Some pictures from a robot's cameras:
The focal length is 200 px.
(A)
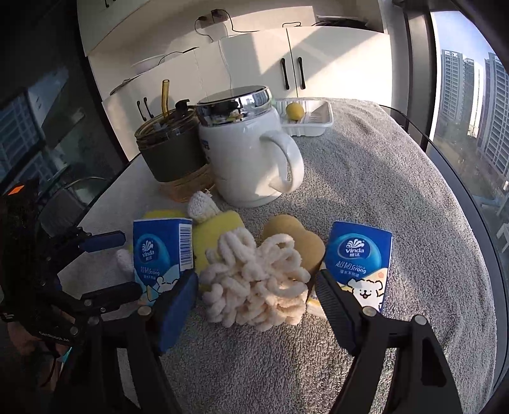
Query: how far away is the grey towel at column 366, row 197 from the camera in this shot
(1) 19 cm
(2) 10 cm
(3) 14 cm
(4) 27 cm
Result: 1
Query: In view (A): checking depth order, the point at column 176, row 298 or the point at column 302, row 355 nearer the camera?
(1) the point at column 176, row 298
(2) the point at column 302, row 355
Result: 1
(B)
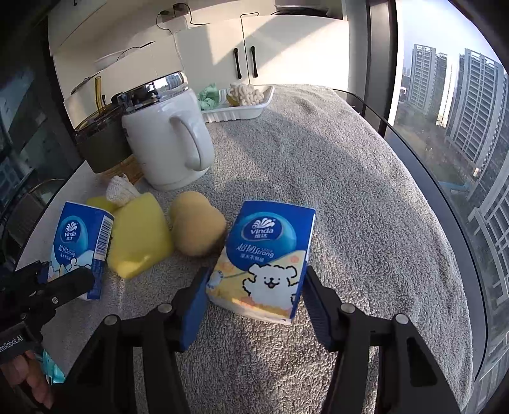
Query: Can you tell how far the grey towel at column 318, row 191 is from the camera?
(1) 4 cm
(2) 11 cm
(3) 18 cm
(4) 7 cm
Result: 3
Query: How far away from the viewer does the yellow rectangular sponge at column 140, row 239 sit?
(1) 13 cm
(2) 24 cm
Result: 1
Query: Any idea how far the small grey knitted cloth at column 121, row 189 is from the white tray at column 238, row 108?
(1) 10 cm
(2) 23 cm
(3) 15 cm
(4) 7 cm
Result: 2
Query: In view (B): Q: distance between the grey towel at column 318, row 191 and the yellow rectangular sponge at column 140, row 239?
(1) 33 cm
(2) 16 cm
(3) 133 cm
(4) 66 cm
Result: 2
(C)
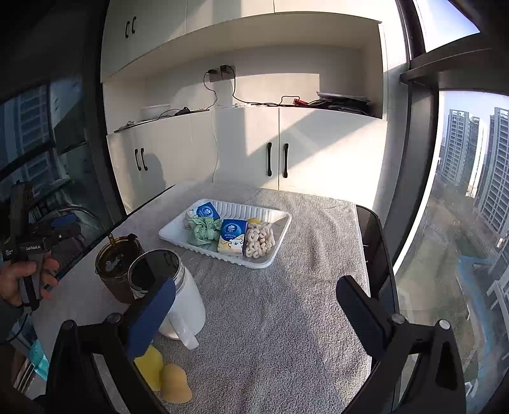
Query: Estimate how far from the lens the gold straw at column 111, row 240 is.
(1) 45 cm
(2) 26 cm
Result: 2
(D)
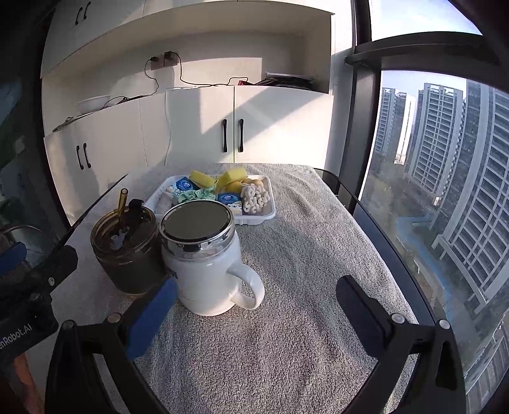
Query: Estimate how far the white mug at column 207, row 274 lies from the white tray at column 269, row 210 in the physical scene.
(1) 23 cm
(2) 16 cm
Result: 1
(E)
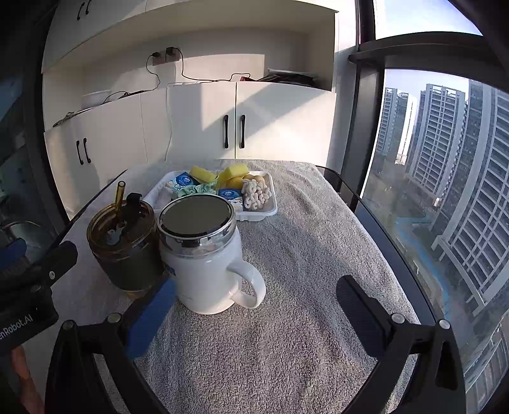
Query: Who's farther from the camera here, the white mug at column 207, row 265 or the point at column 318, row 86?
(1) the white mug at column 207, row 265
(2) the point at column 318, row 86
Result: 2
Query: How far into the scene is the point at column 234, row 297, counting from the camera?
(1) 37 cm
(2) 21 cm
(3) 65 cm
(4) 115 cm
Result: 2
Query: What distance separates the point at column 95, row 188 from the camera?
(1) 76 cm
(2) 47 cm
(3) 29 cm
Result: 1
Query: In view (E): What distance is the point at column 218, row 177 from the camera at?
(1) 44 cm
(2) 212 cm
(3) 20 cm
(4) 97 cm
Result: 1
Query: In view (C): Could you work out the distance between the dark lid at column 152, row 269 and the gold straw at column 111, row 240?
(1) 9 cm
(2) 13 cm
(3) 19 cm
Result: 2
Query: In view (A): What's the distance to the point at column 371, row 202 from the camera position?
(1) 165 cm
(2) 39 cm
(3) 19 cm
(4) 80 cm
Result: 3
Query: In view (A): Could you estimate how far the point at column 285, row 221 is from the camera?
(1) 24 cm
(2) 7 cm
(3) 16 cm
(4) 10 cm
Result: 3
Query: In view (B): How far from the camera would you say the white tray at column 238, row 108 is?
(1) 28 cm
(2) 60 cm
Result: 1
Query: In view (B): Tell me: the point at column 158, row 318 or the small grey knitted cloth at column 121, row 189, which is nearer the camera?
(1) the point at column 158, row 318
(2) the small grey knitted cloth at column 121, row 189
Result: 1
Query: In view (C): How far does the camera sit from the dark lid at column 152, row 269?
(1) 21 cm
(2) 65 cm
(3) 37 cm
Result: 1
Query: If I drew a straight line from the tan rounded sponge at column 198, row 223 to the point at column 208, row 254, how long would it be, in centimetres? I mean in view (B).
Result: 3 cm
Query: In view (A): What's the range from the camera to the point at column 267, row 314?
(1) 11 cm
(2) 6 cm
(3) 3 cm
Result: 1
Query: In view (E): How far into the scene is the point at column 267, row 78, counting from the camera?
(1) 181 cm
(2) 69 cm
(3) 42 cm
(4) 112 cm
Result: 2
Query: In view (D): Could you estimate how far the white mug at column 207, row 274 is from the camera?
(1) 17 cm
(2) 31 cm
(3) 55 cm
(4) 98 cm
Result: 1
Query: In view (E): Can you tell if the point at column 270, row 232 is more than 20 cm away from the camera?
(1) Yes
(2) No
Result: 1
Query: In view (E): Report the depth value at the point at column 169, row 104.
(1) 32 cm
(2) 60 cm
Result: 2
